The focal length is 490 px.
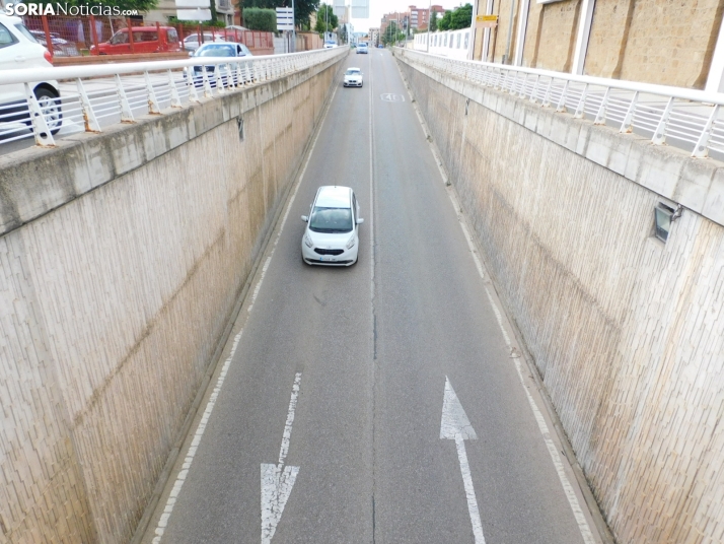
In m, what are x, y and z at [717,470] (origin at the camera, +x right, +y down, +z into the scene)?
(3.94, 2.20, 5.40)

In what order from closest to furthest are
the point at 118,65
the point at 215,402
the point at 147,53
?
the point at 118,65 < the point at 215,402 < the point at 147,53

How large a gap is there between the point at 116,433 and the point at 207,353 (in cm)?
431

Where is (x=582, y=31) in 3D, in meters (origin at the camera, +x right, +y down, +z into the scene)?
(10.14, -11.02, 22.39)

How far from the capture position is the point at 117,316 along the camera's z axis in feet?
22.5

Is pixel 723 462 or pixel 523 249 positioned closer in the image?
pixel 723 462

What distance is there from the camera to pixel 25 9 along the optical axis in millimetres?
22000

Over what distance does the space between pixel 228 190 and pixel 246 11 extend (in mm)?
55774

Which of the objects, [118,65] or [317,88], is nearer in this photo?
[118,65]

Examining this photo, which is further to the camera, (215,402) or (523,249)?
(523,249)

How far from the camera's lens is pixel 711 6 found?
14.1m

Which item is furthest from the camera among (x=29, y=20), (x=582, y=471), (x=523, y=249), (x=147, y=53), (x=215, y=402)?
(x=147, y=53)

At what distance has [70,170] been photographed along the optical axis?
5648 mm

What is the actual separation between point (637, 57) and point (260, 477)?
1921 cm

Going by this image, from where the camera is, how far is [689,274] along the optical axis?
6145mm

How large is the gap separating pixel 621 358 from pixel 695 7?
43.6 feet

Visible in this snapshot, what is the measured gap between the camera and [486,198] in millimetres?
17422

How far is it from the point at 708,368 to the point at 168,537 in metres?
7.78

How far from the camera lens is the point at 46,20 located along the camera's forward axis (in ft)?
49.4

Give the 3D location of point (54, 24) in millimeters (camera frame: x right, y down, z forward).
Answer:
(-10741, -8618, 17000)

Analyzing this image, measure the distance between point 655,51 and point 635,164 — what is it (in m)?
12.7

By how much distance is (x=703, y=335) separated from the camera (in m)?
5.81

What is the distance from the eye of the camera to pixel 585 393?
28.5ft
